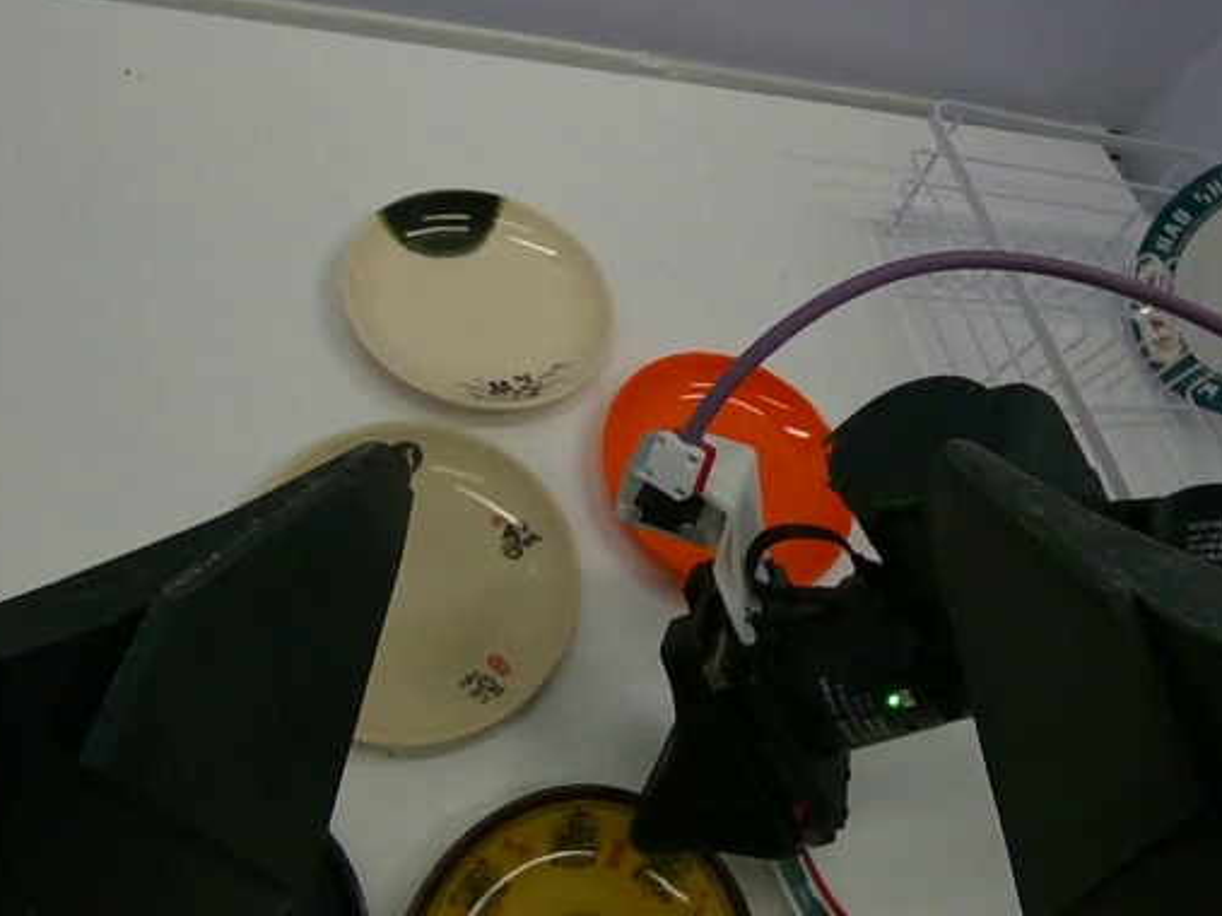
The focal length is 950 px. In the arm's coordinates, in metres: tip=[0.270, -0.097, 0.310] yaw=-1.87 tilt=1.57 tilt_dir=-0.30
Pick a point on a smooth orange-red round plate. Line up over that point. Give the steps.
Smooth orange-red round plate: at (656, 398)
Spot straight below the gripper: (399, 843)
Gap right in the image ≈ 0.096 m
Gap up in the image ≈ 0.235 m
Image right, in the arm's axes = (cos(yaw), sin(yaw)) = (cos(-1.87), sin(-1.87)) = (-0.295, -0.956)
Image up, in the arm's axes = (-sin(yaw), cos(yaw)) = (0.956, -0.295)
Move = gap right · image right + gap up · image up = 0.096 · (-0.295, -0.956) + 0.235 · (0.956, -0.295) = (0.196, -0.161) m
Goal = tip + move = (0.270, -0.097) + (0.196, -0.161) = (0.466, -0.258) m
Distance to move = √(0.196² + (-0.161)²) = 0.254 m
Lined up before moving (within 0.02 m)? 0.254 ≥ 0.02, so no
